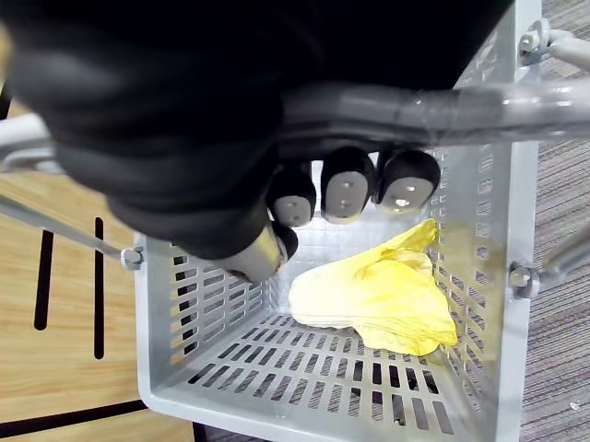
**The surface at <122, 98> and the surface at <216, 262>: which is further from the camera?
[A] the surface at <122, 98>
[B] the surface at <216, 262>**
B

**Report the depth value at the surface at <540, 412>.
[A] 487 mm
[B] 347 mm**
A

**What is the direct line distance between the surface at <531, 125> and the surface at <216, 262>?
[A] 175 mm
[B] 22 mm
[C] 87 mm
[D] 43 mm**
C

